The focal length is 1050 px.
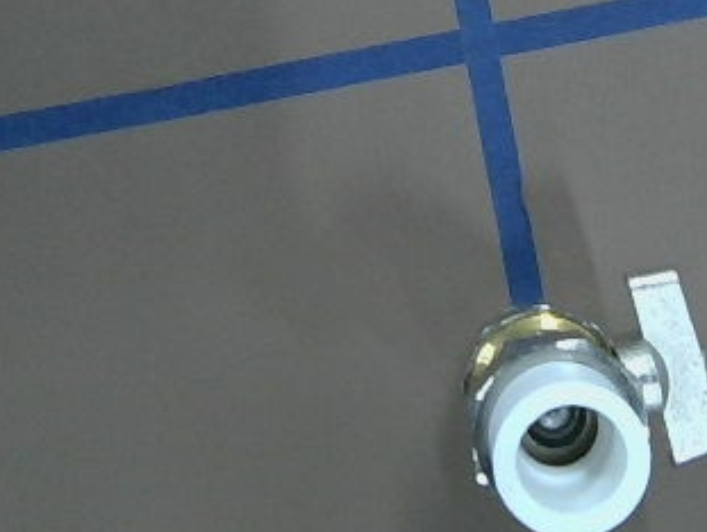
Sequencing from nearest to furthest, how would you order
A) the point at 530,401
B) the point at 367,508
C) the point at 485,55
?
1. the point at 530,401
2. the point at 485,55
3. the point at 367,508

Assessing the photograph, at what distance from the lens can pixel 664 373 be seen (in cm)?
25.2

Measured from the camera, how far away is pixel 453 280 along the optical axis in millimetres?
309

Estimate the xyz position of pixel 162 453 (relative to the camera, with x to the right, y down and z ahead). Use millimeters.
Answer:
(-55, 55, 325)

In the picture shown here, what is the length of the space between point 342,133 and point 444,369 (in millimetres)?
76

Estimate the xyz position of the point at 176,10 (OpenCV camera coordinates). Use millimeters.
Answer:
(-51, -74, 306)

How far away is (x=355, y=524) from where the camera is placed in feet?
1.059

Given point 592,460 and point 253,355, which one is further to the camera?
point 253,355

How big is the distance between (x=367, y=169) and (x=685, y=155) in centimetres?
9.3

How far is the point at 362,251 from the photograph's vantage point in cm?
31.1

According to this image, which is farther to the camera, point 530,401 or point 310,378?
point 310,378

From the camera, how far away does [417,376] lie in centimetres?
31.4

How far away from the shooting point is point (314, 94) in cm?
30.5

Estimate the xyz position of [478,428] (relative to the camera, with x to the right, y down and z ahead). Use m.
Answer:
(0.029, 0.037, 0.242)

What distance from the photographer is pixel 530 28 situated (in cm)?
29.6

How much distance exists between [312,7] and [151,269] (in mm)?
90

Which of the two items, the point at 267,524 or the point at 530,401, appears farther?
the point at 267,524

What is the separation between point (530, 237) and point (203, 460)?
0.117 m

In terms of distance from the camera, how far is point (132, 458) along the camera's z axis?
32.7 cm

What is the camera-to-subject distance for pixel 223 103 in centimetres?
30.8

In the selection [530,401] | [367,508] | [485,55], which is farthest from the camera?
[367,508]

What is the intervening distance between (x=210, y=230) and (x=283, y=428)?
0.205 ft

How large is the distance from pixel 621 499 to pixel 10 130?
200 millimetres
